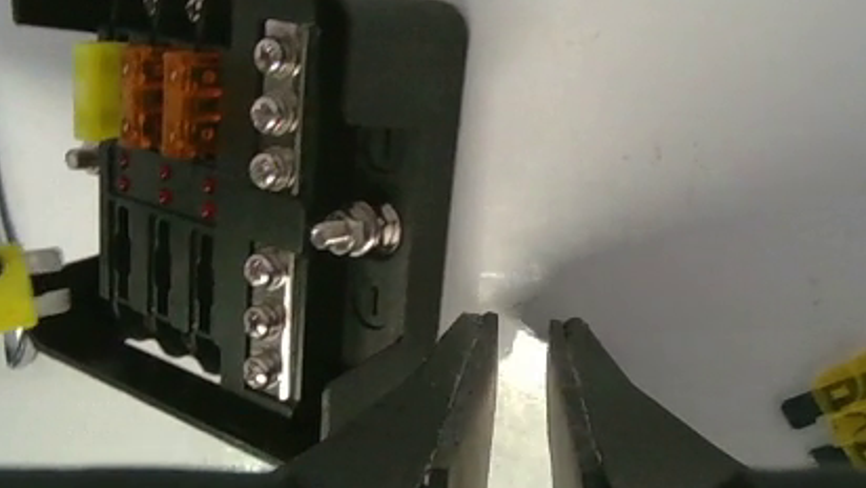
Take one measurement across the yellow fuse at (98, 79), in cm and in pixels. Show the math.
True size ≈ 1.8 cm
Edges: (98, 43), (98, 139)
Size in the image = 139 - 43 = 96 px
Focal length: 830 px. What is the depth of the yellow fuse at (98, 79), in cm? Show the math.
Depth = focal length * true size / size in the image = 830 * 1.8 / 96 = 15.6 cm
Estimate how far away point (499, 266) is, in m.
0.157
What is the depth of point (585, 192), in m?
0.145
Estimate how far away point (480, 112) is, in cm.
15.3
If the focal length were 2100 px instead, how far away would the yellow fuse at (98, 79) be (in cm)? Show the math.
Depth = focal length * true size / size in the image = 2100 * 1.8 / 96 = 39.4 cm
